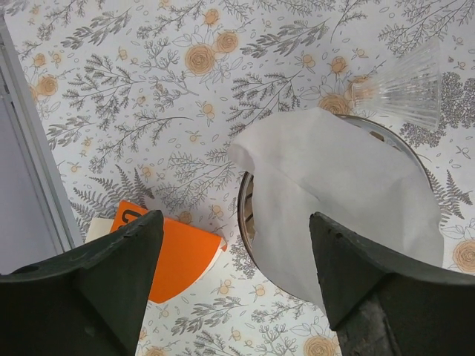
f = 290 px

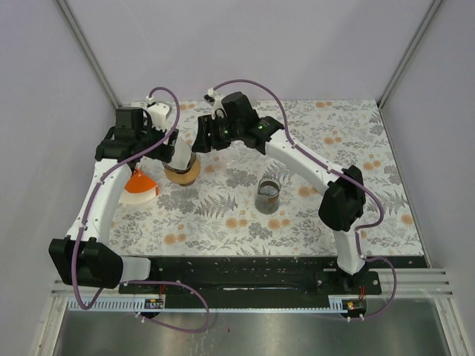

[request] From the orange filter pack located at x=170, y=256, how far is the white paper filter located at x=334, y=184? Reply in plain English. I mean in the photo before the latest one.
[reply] Close to 24 cm.
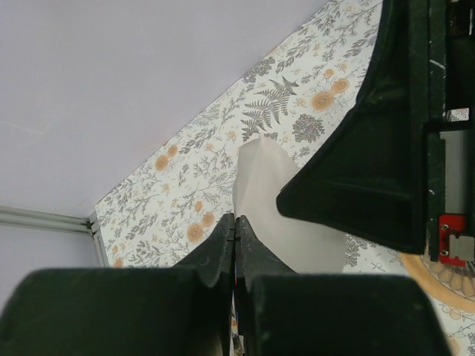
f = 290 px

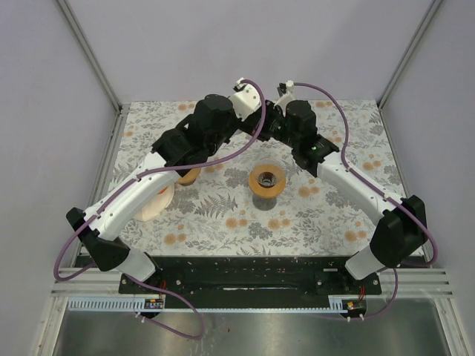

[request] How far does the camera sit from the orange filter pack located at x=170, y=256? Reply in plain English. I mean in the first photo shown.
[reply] Somewhere near 33 cm.
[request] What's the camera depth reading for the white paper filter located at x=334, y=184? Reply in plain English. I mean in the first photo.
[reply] That's 13 cm.
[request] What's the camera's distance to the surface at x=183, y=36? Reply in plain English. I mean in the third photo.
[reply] Maybe 52 cm.
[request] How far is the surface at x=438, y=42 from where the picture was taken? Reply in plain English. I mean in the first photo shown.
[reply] Maybe 34 cm.
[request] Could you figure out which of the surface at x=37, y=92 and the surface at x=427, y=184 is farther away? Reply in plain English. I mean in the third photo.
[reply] The surface at x=37, y=92 sits farther back.
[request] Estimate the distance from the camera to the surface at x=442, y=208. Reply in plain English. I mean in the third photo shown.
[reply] The camera is 10 cm from the surface at x=442, y=208.
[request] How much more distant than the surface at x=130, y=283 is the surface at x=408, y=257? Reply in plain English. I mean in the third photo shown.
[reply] Estimated 26 cm.
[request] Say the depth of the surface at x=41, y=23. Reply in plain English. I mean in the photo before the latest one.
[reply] It's 40 cm away.
